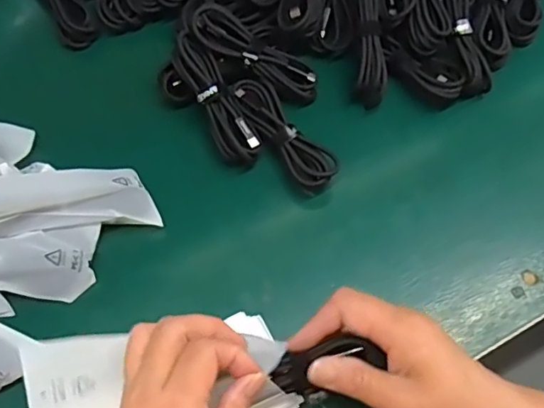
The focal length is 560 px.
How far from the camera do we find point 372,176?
0.47 metres

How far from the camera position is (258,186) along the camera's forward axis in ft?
1.50

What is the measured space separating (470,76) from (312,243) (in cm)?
19.7

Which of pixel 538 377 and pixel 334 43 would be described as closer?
pixel 334 43

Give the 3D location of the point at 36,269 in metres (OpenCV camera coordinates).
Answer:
(-0.163, 0.045, 0.382)

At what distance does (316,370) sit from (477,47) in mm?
328

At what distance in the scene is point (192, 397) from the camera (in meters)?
0.27

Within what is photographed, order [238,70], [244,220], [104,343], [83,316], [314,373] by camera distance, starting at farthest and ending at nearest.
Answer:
[238,70]
[244,220]
[83,316]
[104,343]
[314,373]

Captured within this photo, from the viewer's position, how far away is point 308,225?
0.45 m

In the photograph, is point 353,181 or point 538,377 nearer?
point 353,181

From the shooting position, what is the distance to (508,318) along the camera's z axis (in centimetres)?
40.8

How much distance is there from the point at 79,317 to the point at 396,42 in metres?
0.35

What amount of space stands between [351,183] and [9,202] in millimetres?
259

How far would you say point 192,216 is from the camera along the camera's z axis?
438mm

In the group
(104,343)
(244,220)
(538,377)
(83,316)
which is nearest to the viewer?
(104,343)

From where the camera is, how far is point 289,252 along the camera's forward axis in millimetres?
437

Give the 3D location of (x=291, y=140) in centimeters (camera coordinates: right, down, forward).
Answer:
(1.5, -5.0, 45.1)

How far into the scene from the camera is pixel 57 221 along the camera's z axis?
15.89 inches

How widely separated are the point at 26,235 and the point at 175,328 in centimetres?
15.9

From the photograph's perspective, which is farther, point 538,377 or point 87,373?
point 538,377

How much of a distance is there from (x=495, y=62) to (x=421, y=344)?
1.008ft

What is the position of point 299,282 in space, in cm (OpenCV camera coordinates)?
(2.1, 6.0, 42.4)

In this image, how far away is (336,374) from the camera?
0.31 metres
